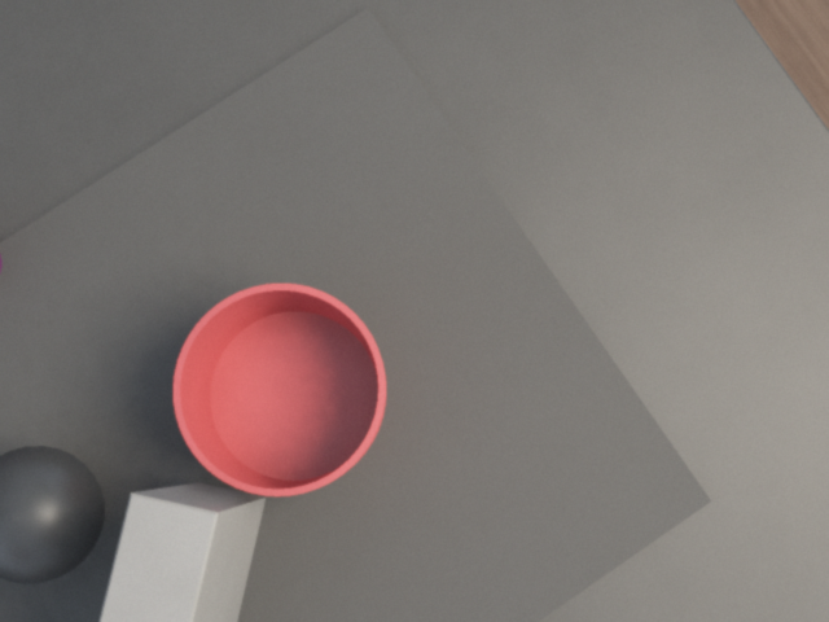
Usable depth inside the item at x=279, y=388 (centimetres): 5.0
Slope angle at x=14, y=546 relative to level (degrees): 23
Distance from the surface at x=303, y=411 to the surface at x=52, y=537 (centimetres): 11.1
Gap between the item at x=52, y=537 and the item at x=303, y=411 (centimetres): 4.6
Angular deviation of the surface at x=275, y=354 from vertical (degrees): 90
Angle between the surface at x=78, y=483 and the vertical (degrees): 25
